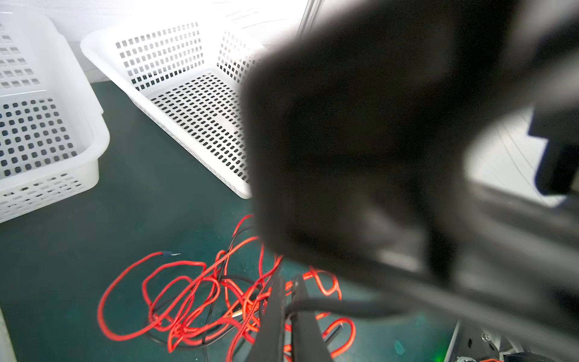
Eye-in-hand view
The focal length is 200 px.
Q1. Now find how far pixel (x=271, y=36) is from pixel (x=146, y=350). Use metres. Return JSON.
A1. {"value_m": 0.67}

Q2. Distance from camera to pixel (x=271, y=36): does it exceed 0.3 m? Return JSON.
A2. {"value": true}

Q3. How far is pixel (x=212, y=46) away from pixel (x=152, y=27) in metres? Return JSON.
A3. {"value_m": 0.13}

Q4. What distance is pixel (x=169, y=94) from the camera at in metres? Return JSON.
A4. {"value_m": 0.41}

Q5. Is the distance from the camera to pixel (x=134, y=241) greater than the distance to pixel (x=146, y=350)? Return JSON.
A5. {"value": true}

